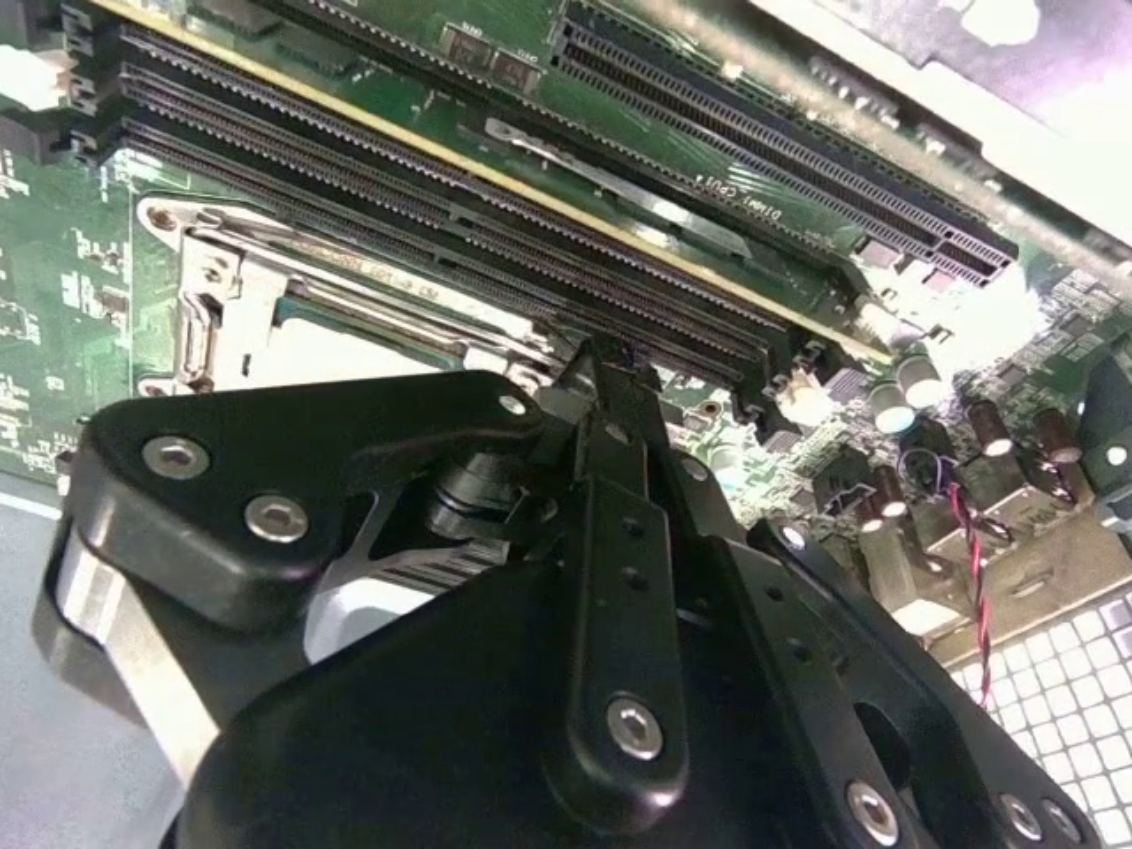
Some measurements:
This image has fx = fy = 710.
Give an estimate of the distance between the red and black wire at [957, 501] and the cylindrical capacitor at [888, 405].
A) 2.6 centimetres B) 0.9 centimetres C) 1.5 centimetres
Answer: A
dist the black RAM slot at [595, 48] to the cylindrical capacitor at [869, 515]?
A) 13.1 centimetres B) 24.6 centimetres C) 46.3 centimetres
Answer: A
